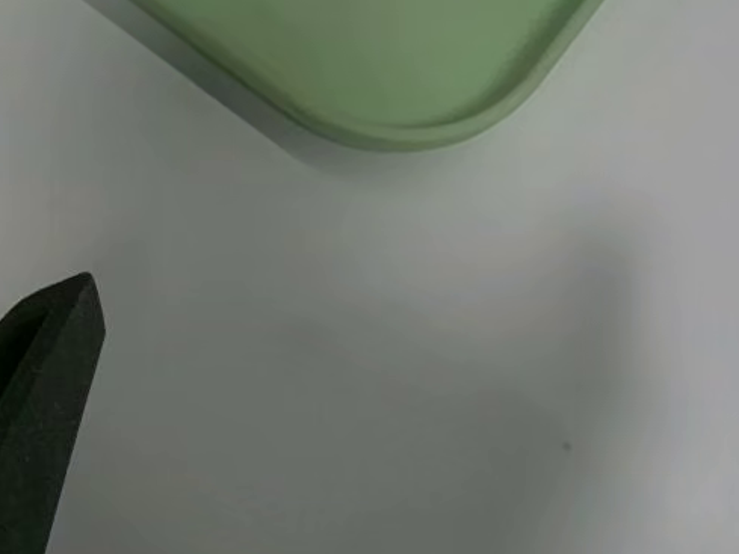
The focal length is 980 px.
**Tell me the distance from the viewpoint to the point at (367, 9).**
205 mm

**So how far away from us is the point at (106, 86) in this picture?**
196 mm

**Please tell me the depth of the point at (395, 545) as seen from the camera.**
181 mm

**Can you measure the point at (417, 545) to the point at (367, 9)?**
108 mm

